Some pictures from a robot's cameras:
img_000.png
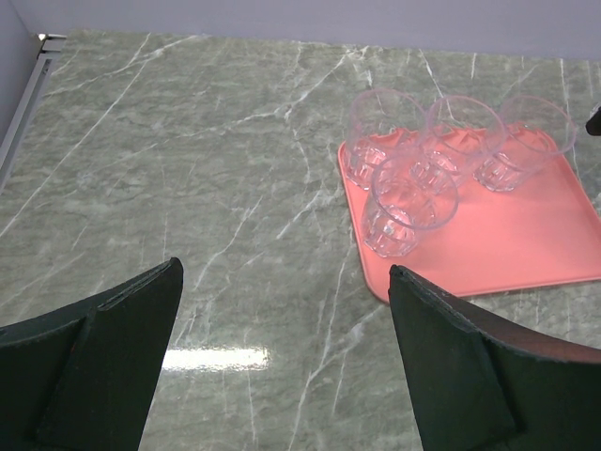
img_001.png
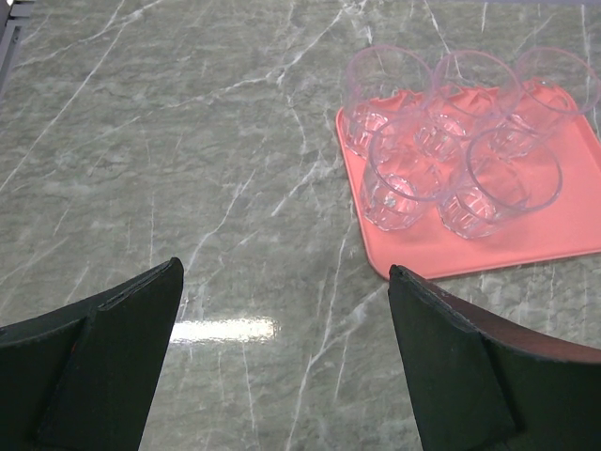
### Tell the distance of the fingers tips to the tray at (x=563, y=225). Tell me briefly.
Looks like 0.384m.

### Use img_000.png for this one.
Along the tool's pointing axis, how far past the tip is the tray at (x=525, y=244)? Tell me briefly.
About 0.181m, forward only.

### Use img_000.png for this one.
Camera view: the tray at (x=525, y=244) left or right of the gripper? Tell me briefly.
For the tray at (x=525, y=244), it's right.

